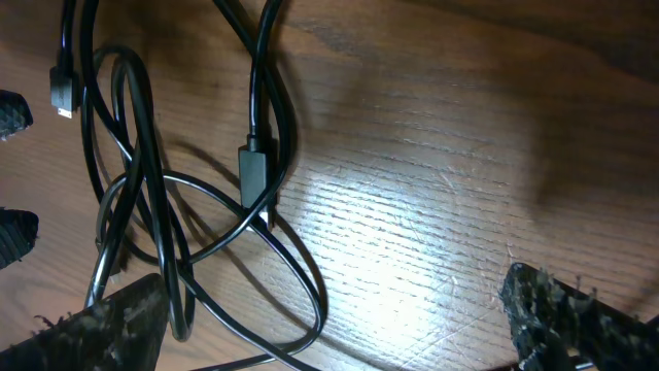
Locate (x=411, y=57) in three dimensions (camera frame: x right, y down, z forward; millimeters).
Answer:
(28, -41, 109)

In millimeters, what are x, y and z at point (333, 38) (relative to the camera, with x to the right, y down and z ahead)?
(2, -51, 116)

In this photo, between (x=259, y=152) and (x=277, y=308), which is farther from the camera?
(x=277, y=308)

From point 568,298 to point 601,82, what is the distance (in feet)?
0.20

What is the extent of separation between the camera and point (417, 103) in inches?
4.42

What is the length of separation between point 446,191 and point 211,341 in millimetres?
161

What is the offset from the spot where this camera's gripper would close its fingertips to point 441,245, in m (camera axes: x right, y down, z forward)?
(0.043, -0.012, 0.030)

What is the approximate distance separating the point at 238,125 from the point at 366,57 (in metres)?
0.06

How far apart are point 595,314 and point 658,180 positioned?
5.7cm

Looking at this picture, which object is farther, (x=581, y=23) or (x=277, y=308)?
(x=277, y=308)

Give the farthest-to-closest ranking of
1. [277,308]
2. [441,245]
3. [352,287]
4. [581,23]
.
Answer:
[277,308]
[352,287]
[441,245]
[581,23]

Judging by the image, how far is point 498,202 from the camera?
11.3 cm

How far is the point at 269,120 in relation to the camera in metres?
0.13

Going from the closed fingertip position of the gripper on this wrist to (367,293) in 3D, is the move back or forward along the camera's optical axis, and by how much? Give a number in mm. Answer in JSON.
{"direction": "forward", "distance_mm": 49}

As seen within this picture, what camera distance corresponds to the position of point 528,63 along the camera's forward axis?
0.320 feet

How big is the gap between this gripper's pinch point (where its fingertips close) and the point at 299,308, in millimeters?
72

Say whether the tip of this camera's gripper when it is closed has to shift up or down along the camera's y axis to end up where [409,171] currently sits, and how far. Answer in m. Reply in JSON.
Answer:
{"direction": "up", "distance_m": 0.039}

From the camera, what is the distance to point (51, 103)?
167 mm

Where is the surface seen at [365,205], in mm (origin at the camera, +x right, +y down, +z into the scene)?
(15, 8, 131)

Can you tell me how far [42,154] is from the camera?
0.648 feet

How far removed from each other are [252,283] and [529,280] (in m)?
0.12

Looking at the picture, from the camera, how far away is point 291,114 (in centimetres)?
13.0

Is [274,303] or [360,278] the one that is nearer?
[360,278]

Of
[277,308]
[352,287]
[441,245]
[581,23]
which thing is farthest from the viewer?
[277,308]

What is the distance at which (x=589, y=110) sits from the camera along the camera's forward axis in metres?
0.10

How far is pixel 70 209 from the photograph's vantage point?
0.20m
